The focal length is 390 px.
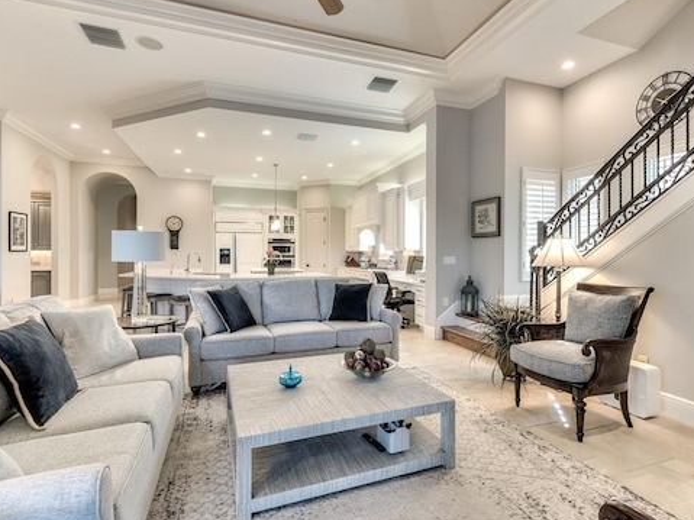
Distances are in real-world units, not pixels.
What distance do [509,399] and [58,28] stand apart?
17.5 ft

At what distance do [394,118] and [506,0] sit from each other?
2.54 meters

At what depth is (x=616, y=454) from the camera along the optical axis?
2301mm

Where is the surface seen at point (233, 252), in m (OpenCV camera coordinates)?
(-2.82, -0.19, 9.99)

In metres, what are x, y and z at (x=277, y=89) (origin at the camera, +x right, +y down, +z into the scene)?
(-0.91, -2.28, 5.20)

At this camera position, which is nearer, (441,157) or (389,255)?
(441,157)

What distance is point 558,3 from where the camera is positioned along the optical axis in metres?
3.28

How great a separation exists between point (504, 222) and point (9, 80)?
6.39 metres

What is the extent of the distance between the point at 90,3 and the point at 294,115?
101 inches

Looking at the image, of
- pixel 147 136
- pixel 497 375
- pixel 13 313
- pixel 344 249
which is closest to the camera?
pixel 13 313

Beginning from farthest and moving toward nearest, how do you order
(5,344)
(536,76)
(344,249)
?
(344,249) > (536,76) > (5,344)

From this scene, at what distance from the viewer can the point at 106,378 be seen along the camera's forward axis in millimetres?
2333

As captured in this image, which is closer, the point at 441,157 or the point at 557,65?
the point at 557,65

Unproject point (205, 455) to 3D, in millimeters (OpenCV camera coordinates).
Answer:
(-837, 1162, 2379)

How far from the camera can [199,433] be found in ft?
8.69

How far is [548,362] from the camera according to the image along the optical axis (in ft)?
8.72

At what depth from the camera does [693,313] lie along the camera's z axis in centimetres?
265

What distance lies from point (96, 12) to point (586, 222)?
5.68 meters

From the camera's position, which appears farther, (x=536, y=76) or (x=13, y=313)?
(x=536, y=76)

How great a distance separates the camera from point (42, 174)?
8434 mm

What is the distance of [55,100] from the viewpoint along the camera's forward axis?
565 centimetres

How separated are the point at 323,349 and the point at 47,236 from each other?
8441 mm

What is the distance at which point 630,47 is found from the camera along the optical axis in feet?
13.2
